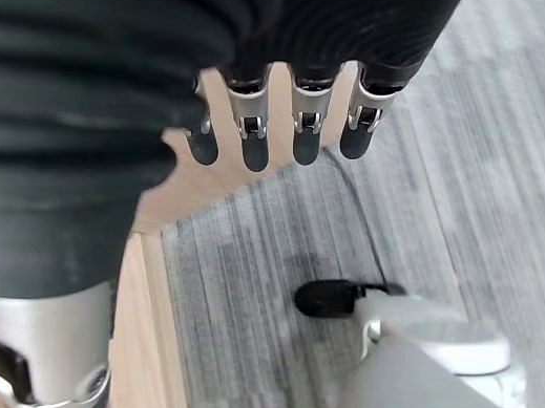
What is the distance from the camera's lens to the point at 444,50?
0.639 metres

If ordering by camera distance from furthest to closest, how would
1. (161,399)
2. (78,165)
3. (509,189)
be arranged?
(509,189)
(161,399)
(78,165)

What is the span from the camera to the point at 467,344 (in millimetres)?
261

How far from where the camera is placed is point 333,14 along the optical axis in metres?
0.072

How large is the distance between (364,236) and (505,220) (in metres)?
0.213

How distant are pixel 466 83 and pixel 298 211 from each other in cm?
35.6

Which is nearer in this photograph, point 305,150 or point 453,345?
point 305,150

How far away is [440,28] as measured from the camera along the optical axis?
9.3 centimetres

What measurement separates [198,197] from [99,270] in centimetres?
50.1

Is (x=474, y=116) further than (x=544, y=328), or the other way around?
(x=474, y=116)

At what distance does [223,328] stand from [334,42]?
1.892ft

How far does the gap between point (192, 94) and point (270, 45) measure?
1.08 inches

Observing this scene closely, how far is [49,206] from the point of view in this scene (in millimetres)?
44

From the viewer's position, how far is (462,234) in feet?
1.854

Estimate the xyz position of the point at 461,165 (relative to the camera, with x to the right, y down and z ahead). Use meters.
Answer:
(0.311, -0.062, 0.590)

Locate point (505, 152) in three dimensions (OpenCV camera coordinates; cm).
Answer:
(37.6, -8.1, 58.5)

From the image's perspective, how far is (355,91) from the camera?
147 mm

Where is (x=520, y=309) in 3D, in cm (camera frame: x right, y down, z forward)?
(37.8, 16.4, 53.0)

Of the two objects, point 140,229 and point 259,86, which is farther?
point 140,229

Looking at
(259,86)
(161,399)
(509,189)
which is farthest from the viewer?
(509,189)

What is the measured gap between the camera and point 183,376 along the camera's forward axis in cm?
57.0

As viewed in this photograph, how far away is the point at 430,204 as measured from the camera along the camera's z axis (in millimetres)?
583

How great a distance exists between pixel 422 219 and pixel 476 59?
11.62 inches
